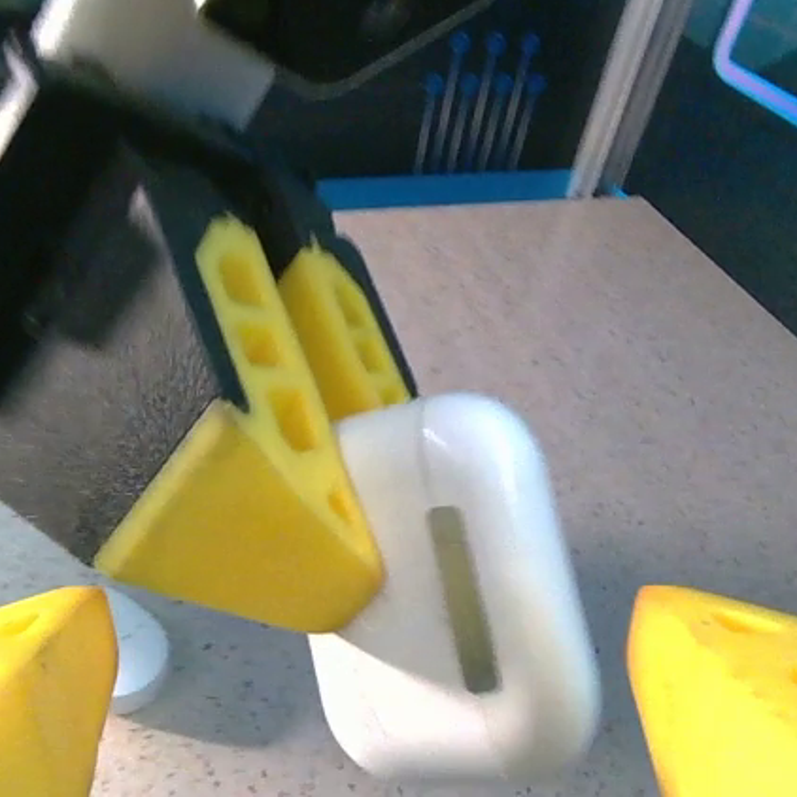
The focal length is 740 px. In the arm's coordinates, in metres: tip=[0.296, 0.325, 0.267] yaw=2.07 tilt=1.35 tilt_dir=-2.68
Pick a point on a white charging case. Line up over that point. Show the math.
White charging case: pixel (431, 697)
Where the gripper would land: (345, 720)
Error right in the image ≈ 0.012 m
Error up in the image ≈ 0.000 m
Image right, in the arm's axes = (cos(yaw), sin(yaw)) = (cos(2.07), sin(2.07)) = (-0.479, 0.878)
Image up, in the arm's axes = (-sin(yaw), cos(yaw)) = (-0.878, -0.479)
Move = error right * image right + error up * image up = 0.012 * (-0.479, 0.878) + 0.000 * (-0.878, -0.479) = (-0.006, 0.011) m
Target = tip + move = (0.296, 0.325) + (-0.006, 0.011) = (0.290, 0.336) m
Length of the move = sqrt((-0.006)^2 + 0.011^2) = 0.013 m
Lined up before moving (within 0.02 m)? 0.013 < 0.02, so yes
